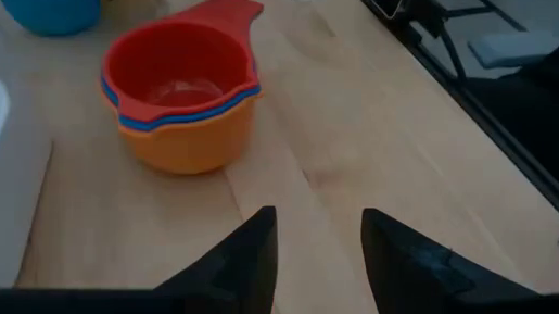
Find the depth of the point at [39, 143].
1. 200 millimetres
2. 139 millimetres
1
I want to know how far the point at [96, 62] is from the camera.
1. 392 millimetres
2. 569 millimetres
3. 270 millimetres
3
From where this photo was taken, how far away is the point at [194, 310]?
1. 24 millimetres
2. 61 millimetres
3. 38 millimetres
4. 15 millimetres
3
